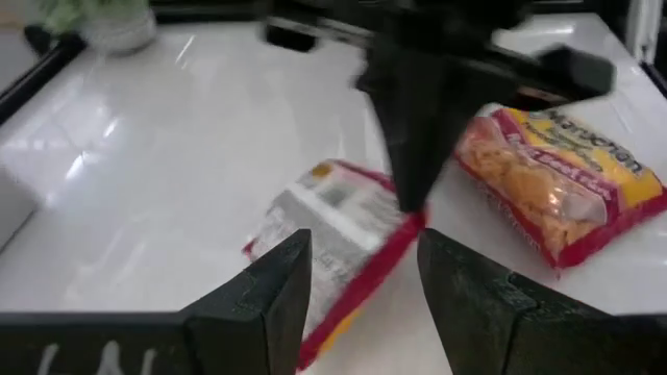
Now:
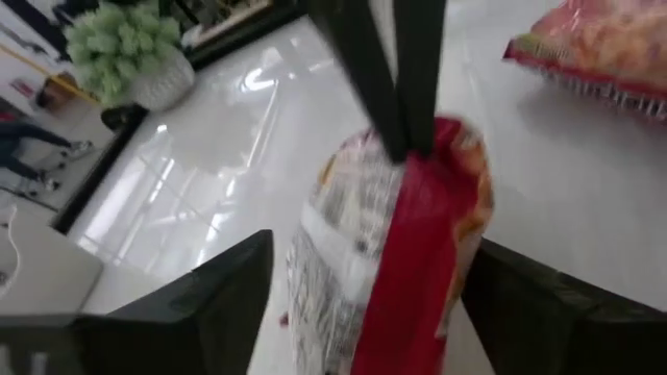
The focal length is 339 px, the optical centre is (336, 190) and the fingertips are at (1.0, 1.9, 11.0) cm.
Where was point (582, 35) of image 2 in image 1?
[475, 151]
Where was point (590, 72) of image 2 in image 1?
[475, 172]
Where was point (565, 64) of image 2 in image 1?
[464, 162]
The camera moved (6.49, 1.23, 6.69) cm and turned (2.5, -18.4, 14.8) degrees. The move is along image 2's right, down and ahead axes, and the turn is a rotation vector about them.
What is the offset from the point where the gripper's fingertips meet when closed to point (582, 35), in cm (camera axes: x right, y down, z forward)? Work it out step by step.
Same point in image 1: (475, 151)
Lens distortion: small
With the camera's turn undone = (475, 151) rotated by (-2.5, 18.4, -14.8) degrees = (607, 102)
Shift in y = 102 − 35 = 67 px
Pixels from centre = 102 − 190 = -88 px
Depth = (focal length × move down − pixels from centre × move ahead) / shift = (339 × 1.23 − (-88) × 6.69) / 67 = (416.97 − (-588.72)) / 67 = 1005.69 / 67 = 15.0 cm
Right of the camera ≈ 11.0 cm
Down from the camera ≈ -7.0 cm
From the fingertips = (right, down, depth) − fingertips = (11.0, -7.0, 15.0) − (1.0, 1.9, 11.0) = (10.0, -8.9, 4.0) cm
Is that point where the fingertips would close? no
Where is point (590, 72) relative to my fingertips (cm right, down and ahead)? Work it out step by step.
Same point in image 1: (475, 172)
Lens distortion: small
With the camera's turn undone = (475, 172) rotated by (-2.5, 18.4, -14.8) degrees = (615, 126)
Shift in y = 126 − 72 = 54 px
Pixels from centre = 126 − 190 = -64 px
Depth = (focal length × move down − pixels from centre × move ahead) / shift = (339 × 1.23 − (-64) × 6.69) / 54 = (416.97 − (-428.16)) / 54 = 845.13 / 54 = 15.7 cm
Right of the camera ≈ 12.0 cm
Down from the camera ≈ -5.5 cm
From the fingertips = (right, down, depth) − fingertips = (12.0, -5.5, 15.7) − (1.0, 1.9, 11.0) = (11.0, -7.4, 4.7) cm
Is that point where the fingertips would close? no
